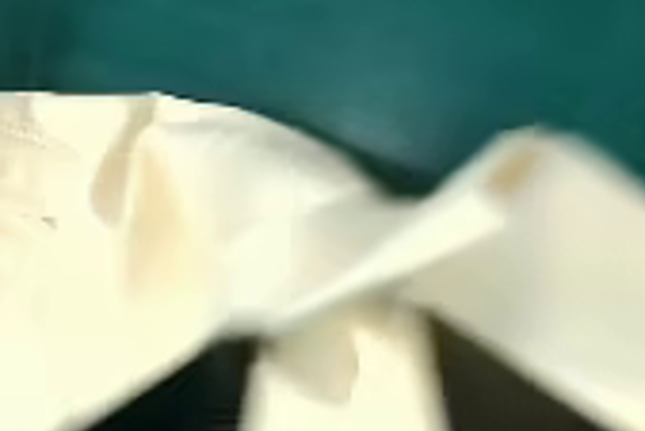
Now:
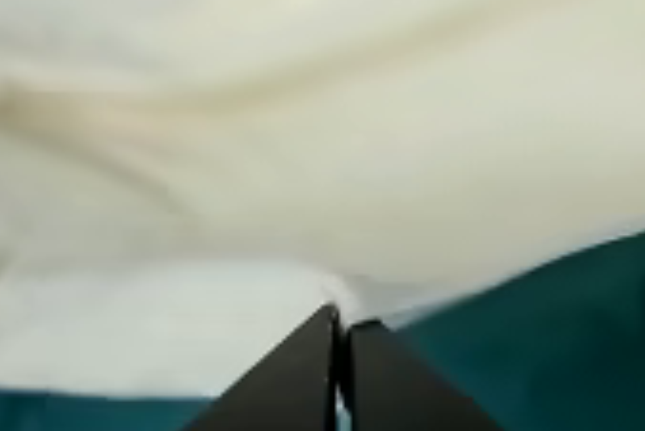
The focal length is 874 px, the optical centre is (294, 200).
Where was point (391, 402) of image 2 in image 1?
on the gripper
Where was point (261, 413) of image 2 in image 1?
on the gripper
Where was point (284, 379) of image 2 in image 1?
on the gripper
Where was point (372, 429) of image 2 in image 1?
on the gripper
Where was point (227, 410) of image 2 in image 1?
on the gripper
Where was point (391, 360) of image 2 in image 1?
on the gripper
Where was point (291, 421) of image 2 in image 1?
on the gripper
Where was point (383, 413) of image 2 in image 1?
on the gripper
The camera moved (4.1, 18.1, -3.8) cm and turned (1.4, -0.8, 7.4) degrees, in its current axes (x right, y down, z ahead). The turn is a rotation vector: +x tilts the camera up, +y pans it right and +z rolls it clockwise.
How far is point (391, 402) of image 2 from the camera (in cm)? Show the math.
In image 1: it moves with the camera, so can't triangulate
Depth ~ 12.6 cm
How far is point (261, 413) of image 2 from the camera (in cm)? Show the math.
In image 1: it moves with the camera, so can't triangulate
Depth ~ 11.9 cm
